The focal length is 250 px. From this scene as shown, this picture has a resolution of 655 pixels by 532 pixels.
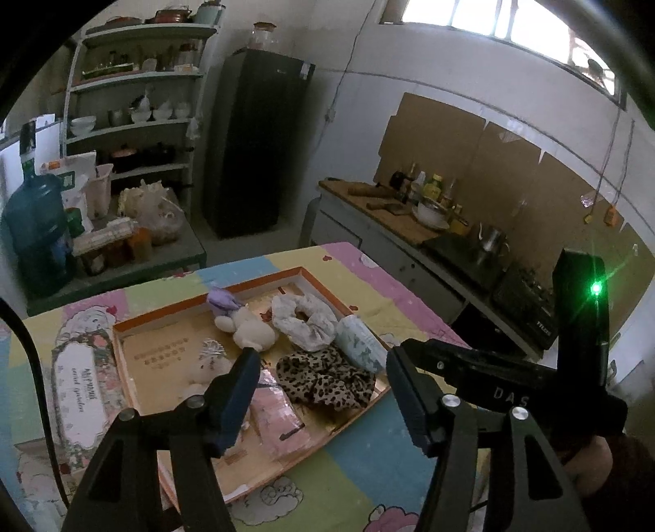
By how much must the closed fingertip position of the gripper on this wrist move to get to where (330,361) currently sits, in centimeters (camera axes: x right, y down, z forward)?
(0.6, 5.0, 14.5)

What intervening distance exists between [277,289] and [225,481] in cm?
27.9

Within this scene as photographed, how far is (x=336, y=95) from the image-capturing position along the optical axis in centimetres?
147.5

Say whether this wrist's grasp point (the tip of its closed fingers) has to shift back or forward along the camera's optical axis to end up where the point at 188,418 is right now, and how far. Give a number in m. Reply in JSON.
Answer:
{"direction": "back", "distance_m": 0.065}

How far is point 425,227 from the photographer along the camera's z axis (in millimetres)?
1022

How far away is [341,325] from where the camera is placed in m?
0.289

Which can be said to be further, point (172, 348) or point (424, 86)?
point (424, 86)

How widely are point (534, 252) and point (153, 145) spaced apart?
2.461 metres

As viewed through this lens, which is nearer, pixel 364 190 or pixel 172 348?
pixel 172 348

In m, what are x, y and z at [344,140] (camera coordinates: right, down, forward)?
(0.136, -1.036, 1.578)

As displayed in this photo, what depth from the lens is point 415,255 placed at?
861 mm

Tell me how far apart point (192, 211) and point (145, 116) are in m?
0.978

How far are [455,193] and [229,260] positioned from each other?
4.876 ft

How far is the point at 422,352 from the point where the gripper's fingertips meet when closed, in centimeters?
7.8

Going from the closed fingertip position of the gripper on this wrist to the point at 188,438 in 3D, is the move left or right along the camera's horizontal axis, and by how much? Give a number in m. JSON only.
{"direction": "left", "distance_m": 0.040}

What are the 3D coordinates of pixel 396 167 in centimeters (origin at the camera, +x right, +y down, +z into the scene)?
(42.9, -71.5, 135.2)

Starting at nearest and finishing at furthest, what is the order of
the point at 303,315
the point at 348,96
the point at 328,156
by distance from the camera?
the point at 303,315
the point at 348,96
the point at 328,156

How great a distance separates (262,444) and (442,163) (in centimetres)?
142.7

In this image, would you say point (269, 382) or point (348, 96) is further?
point (348, 96)

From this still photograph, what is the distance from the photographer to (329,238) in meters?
1.208

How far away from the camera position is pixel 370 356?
0.267 m

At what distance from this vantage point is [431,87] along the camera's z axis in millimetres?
1012

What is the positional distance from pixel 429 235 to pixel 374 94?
3.655 feet

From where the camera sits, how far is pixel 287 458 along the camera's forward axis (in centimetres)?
20.0

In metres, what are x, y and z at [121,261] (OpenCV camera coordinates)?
(-0.717, -0.089, 0.670)

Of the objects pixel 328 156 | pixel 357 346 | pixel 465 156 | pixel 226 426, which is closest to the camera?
pixel 226 426

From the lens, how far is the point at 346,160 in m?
1.620
